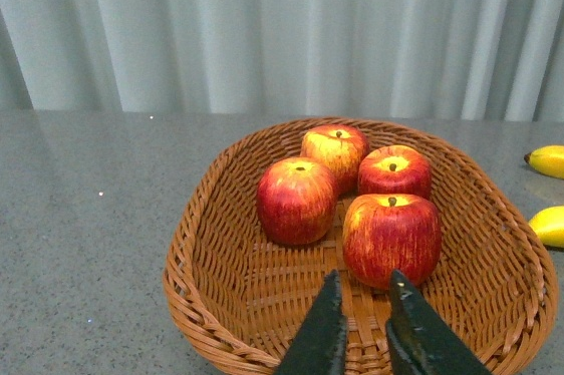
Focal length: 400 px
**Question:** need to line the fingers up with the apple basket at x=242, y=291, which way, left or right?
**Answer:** left

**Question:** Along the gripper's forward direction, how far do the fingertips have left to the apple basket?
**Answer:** about 0.134 m

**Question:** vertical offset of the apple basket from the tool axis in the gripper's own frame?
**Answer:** 0.134 m down

